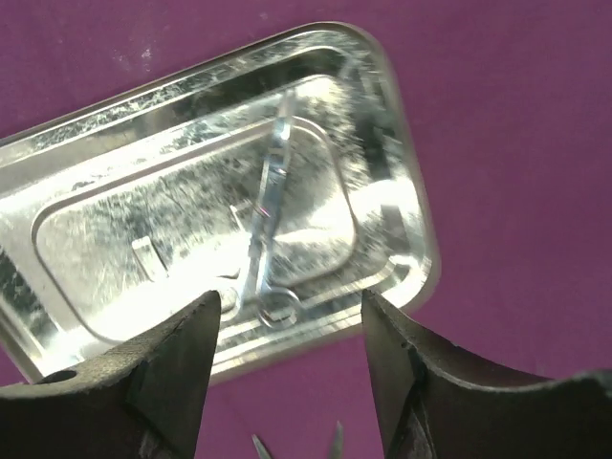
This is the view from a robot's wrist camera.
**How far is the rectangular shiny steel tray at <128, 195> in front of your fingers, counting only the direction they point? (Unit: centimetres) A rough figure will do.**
Roughly 6 cm.

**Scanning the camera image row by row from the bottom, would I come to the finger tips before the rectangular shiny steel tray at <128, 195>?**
Yes.

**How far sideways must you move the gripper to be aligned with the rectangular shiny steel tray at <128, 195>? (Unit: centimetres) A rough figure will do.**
It comes to 9 cm left.

